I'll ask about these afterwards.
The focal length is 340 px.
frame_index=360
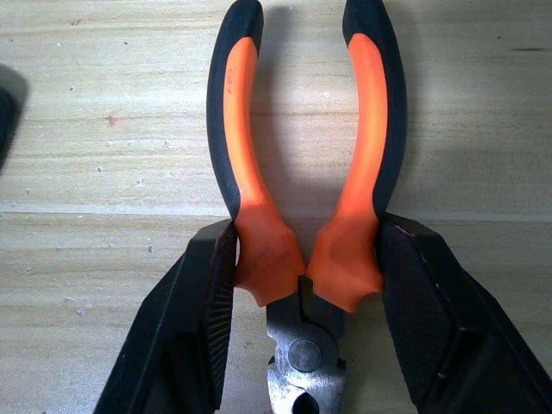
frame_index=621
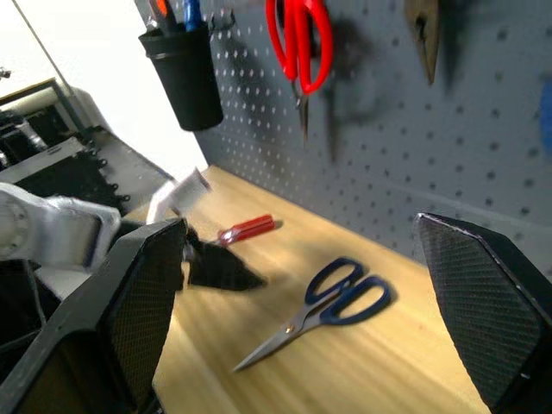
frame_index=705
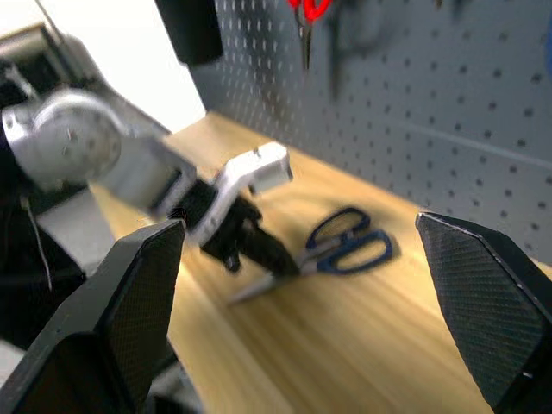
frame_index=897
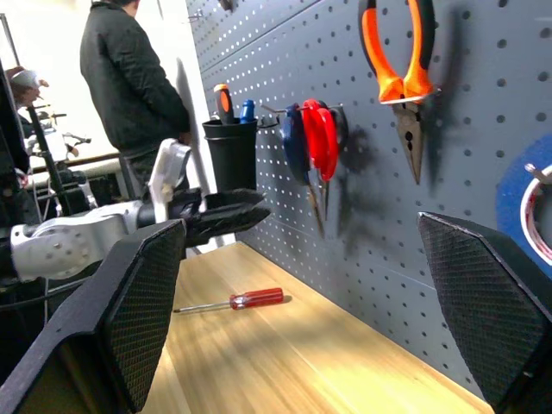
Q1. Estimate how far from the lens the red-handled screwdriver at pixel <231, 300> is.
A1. 53.9 cm.

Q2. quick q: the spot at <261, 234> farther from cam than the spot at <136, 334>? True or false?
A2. True.

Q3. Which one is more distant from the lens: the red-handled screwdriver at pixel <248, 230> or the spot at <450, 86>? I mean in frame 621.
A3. The red-handled screwdriver at pixel <248, 230>.

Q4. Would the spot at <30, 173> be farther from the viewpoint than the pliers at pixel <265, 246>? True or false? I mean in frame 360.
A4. True.

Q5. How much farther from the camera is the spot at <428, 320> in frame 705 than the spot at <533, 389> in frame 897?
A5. 21.8 cm.

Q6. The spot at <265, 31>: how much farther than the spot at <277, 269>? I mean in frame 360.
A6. 3.6 cm.

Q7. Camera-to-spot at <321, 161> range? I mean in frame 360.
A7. 11.2 cm.

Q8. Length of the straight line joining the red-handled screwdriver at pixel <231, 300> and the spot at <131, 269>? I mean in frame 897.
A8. 49.0 cm.

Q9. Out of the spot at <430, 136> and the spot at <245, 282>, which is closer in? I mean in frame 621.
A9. The spot at <430, 136>.

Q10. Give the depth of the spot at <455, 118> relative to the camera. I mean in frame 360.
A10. 10.9 cm.

